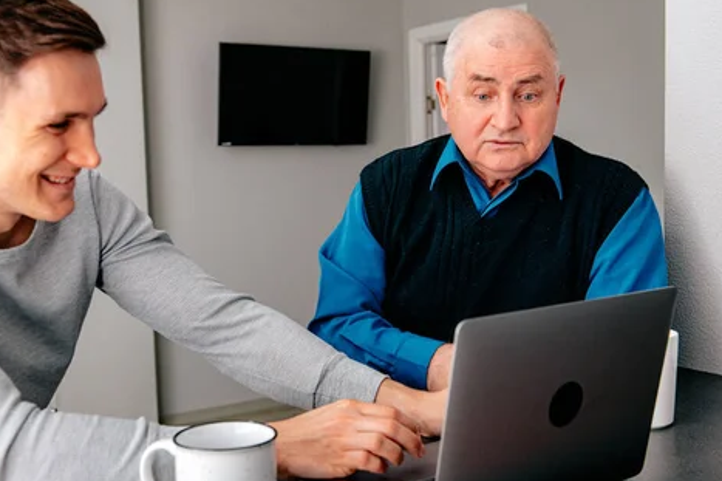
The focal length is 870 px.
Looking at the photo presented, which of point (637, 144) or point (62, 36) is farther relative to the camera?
point (637, 144)

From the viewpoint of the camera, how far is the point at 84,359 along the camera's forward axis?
4191mm

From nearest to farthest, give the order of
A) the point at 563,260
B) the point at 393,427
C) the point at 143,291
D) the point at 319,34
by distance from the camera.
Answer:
the point at 393,427 → the point at 143,291 → the point at 563,260 → the point at 319,34

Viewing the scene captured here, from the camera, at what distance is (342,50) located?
4793mm

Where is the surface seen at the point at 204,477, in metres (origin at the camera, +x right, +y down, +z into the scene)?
(-0.15, 0.23, 0.84)

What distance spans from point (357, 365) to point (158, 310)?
12.3 inches

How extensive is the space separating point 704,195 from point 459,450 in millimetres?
944

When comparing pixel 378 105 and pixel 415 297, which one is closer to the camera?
pixel 415 297

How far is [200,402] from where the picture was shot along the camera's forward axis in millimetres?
4589

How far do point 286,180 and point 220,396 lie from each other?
122cm

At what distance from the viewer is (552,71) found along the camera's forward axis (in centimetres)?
155

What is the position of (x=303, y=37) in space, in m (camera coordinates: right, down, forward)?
(-0.31, -1.10, 4.72)

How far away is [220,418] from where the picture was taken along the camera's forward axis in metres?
4.59

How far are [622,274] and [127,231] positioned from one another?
2.72 ft

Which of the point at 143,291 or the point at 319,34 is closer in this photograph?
the point at 143,291

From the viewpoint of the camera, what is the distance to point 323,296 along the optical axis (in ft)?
5.36

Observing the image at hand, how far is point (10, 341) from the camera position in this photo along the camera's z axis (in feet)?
3.81

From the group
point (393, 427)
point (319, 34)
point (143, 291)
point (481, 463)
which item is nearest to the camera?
point (481, 463)

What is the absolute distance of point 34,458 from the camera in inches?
34.6

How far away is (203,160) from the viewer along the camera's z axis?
450cm

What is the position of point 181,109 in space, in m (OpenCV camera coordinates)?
(-0.92, -0.67, 4.43)

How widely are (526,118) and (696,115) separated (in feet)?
0.98

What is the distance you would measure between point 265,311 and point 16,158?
16.2 inches
